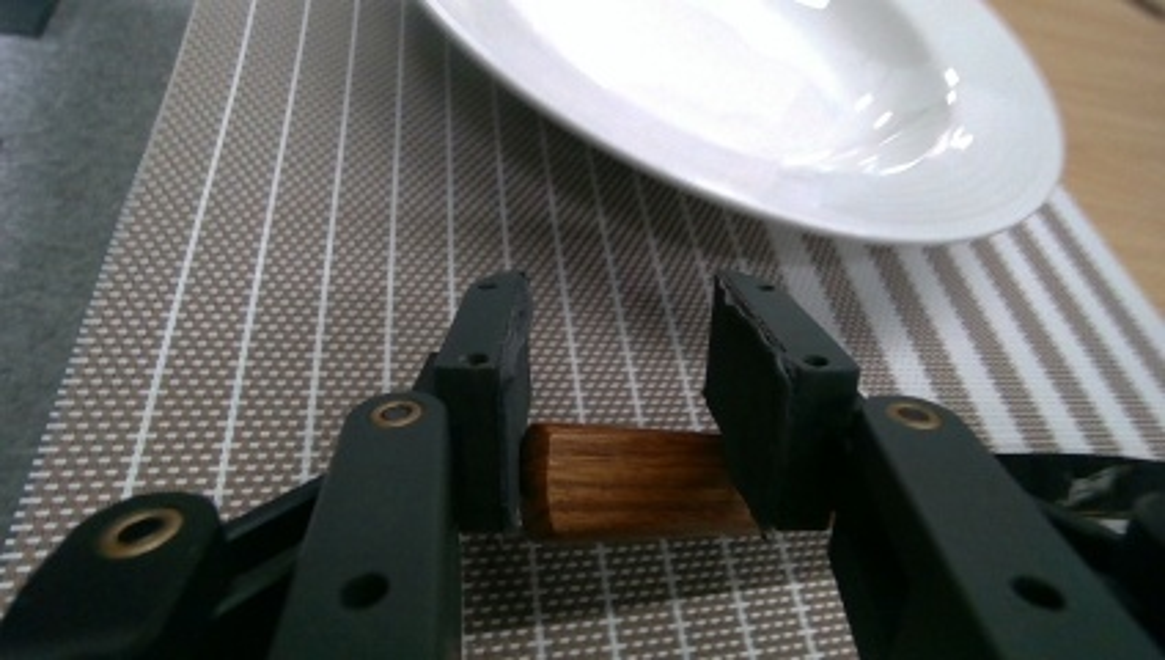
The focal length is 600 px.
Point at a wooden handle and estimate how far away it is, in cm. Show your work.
Pixel: (616, 482)
Edges: (638, 430), (638, 537)
Apparent span = 537 - 430 = 107 px
Real span ~ 1.6 cm
Distance from the camera = focal length * real span / apparent span = 600 * 1.6 / 107 = 9.0 cm
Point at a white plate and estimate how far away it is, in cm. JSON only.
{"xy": [847, 116], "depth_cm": 20.0}
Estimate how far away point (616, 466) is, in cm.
8.9
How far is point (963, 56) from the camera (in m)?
0.200
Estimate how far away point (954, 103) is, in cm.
18.4
